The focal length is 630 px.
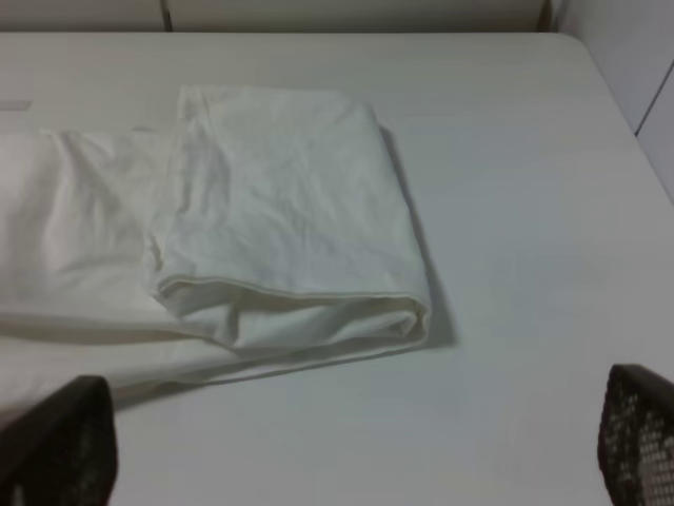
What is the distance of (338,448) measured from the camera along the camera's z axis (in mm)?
372

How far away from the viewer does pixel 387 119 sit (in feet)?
1.902

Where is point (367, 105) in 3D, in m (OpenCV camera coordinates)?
(0.028, -0.132, 0.558)

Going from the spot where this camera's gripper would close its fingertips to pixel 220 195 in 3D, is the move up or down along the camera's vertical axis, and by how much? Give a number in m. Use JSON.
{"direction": "up", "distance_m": 0.077}

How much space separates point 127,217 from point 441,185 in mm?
248

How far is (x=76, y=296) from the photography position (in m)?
0.406

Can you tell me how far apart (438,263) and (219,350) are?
0.173 meters

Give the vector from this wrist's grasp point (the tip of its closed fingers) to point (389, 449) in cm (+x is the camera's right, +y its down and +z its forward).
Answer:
(2.7, 8.2, 25.3)

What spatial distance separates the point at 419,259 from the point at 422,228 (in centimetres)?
6.1

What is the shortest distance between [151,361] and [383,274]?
0.517 ft

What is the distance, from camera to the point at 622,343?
42.5 cm

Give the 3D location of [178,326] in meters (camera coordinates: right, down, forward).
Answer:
(-0.097, 0.043, 0.395)

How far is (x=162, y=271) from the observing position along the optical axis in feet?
1.263

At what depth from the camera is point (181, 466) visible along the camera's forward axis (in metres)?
0.362

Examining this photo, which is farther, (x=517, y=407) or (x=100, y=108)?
(x=100, y=108)

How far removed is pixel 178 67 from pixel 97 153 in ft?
0.513

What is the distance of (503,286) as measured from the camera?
0.455 metres

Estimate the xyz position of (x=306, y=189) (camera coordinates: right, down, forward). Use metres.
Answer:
(-0.022, -0.053, 0.495)

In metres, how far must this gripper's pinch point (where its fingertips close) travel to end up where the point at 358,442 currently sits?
0.267

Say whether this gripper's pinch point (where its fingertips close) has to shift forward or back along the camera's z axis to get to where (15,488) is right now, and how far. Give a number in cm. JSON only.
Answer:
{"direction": "back", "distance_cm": 3.4}

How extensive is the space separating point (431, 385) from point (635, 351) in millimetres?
139

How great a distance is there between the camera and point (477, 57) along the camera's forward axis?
2.131ft

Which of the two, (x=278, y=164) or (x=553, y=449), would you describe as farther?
(x=278, y=164)

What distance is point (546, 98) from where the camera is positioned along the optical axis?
60.5cm

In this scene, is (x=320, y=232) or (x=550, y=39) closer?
(x=320, y=232)
